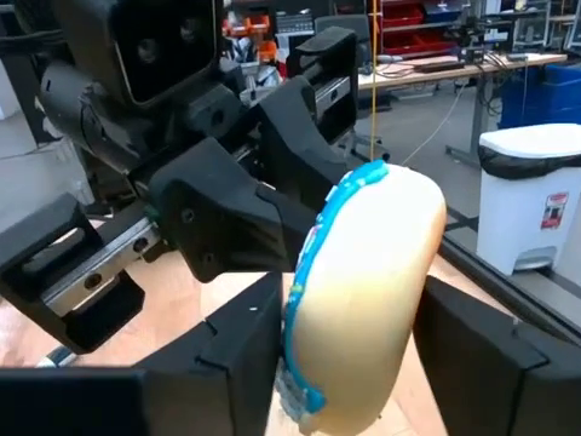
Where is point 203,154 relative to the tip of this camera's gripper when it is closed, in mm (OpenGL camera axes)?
(-46, 42, -34)

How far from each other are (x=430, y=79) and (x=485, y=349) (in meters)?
2.467

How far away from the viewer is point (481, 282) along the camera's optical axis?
0.425 metres

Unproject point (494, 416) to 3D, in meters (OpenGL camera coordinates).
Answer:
(0.035, -0.034, -0.065)

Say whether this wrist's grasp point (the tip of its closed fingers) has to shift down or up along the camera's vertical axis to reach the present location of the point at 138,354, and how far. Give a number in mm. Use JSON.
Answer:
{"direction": "down", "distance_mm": 118}

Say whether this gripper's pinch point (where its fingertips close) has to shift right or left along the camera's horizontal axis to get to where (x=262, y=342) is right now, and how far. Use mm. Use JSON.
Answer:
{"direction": "left", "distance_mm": 21}

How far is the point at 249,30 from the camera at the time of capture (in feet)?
6.764

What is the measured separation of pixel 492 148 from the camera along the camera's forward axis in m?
1.524

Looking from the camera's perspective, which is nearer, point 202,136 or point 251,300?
point 251,300

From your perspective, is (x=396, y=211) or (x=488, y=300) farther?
(x=488, y=300)

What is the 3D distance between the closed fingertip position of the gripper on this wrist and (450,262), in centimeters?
40.8

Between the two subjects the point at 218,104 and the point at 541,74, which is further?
the point at 541,74

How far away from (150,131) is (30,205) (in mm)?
3234

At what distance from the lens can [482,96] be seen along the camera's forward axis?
272.0 cm

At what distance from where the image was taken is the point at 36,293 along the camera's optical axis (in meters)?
0.128

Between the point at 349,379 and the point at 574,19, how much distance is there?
5.961 metres

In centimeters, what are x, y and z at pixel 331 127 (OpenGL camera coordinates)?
(2.2, 4.9, -21.2)

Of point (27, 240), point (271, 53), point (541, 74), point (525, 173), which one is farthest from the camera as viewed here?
point (541, 74)

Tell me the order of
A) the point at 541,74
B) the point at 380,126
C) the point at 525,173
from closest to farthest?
the point at 525,173
the point at 541,74
the point at 380,126

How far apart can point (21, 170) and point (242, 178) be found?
4.232m

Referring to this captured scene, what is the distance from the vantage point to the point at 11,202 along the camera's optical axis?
291.3 centimetres

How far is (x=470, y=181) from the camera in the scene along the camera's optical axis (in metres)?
2.628

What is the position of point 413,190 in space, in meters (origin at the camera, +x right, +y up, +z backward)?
(0.031, 0.007, -0.097)

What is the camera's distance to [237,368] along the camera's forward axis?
6.3 cm

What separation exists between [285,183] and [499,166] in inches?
62.12

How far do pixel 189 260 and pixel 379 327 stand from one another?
0.089 meters

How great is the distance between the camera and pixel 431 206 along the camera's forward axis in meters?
0.096
